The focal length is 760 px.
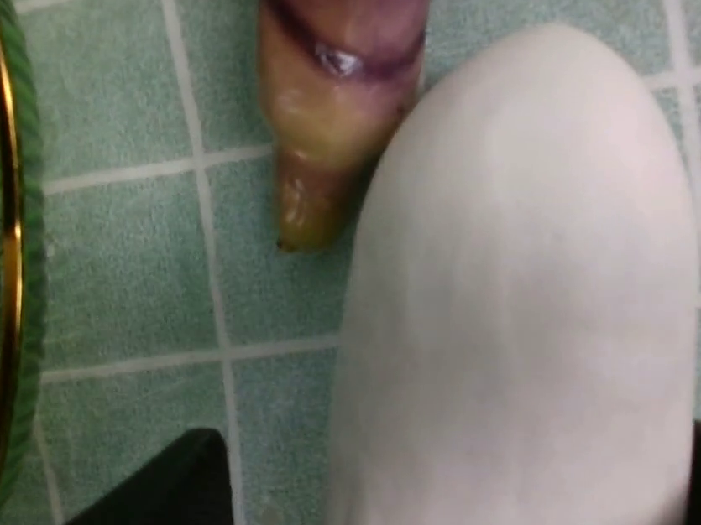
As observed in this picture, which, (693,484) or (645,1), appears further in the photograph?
(645,1)

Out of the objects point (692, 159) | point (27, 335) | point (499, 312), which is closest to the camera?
point (499, 312)

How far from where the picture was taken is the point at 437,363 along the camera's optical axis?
0.329 feet

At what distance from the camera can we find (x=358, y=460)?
0.352ft

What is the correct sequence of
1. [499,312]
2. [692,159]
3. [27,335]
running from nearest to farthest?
[499,312] → [692,159] → [27,335]

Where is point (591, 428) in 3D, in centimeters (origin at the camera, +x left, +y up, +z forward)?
(-3.1, -2.1, 9.6)

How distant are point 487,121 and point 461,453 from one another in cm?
4.5

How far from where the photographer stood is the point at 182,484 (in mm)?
100

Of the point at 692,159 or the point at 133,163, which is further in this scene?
the point at 133,163

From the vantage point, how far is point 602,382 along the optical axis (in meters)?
0.10

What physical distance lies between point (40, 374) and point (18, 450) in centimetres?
1.6

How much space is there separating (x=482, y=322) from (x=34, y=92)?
0.399 ft

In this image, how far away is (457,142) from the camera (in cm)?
10.3

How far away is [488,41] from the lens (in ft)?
0.48

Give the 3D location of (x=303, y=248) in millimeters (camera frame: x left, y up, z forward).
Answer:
(9, 3, 148)

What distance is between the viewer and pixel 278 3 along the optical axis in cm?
13.1

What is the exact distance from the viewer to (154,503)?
0.09m

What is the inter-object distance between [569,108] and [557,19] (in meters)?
0.05

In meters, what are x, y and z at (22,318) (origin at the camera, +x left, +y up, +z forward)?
(0.065, -0.011, 0.160)

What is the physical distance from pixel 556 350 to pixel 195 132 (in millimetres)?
98

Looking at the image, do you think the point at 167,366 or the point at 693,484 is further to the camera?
the point at 167,366

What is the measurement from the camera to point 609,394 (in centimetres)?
9.6

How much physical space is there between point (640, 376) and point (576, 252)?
0.061 ft
